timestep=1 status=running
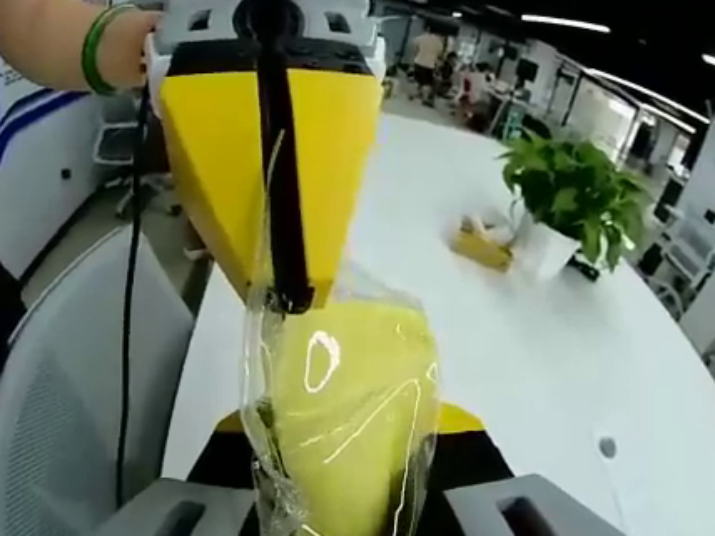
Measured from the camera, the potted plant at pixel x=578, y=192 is 56.8cm away.
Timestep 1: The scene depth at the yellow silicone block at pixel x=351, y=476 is 7.2cm.
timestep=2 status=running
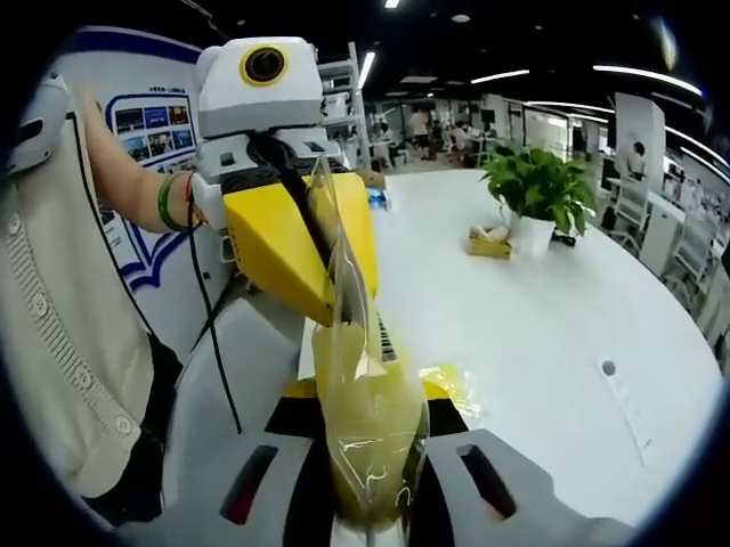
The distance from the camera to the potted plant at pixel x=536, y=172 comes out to 46.7cm.
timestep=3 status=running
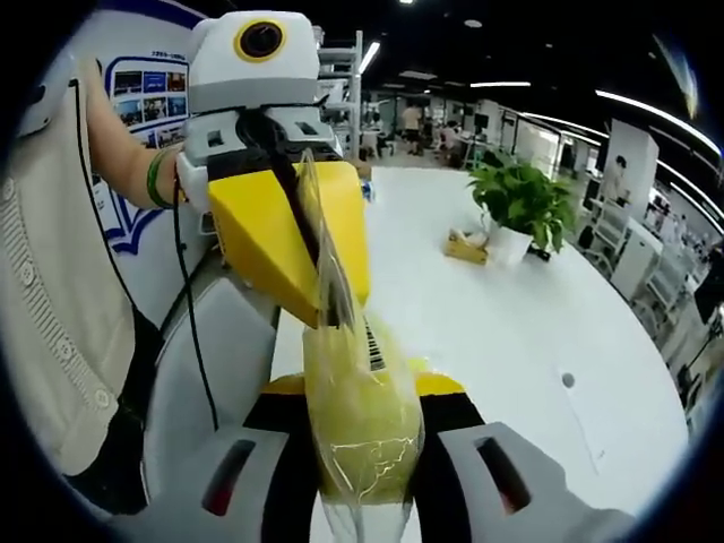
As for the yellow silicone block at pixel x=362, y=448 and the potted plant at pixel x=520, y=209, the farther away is the potted plant.
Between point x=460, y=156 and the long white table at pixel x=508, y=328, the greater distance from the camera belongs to point x=460, y=156.
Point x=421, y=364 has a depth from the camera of 39.4cm.
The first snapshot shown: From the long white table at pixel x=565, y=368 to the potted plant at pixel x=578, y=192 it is 32.6cm.
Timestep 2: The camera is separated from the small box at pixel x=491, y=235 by 61.9cm.
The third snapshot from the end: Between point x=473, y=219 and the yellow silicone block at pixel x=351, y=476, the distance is 70.4cm.
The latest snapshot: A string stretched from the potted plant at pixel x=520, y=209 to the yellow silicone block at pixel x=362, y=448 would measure 63.5cm.
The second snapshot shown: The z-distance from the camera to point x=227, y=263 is 197.1cm.
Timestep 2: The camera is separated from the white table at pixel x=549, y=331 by 38.8cm.
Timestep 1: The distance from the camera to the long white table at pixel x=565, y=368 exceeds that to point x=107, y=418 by 23.3cm.
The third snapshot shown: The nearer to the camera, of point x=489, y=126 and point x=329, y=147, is point x=329, y=147.
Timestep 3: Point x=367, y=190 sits 106.7cm from the camera.
